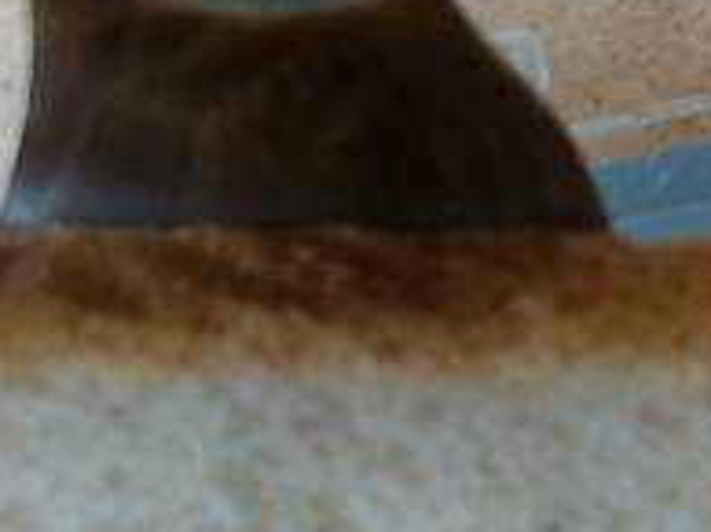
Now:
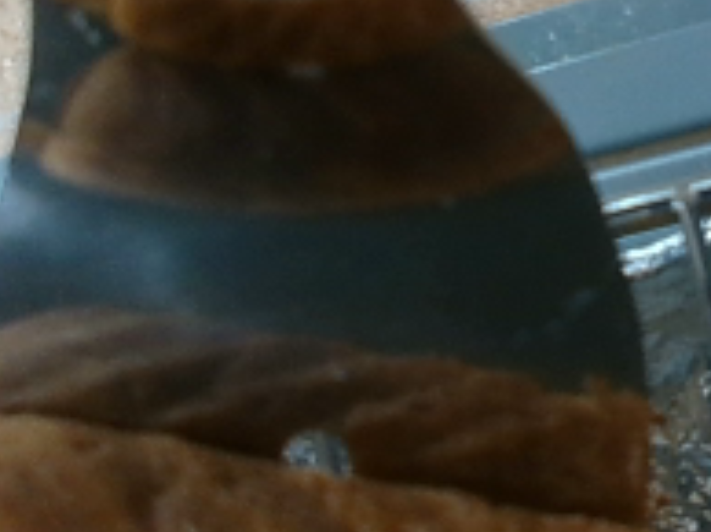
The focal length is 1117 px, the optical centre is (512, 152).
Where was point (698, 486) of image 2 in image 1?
out of view
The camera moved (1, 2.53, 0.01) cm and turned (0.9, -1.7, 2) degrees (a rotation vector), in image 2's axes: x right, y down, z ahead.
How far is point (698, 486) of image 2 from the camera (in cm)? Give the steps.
Match in image 1: out of view, so can't triangulate
Estimated depth ≈ 16.0 cm
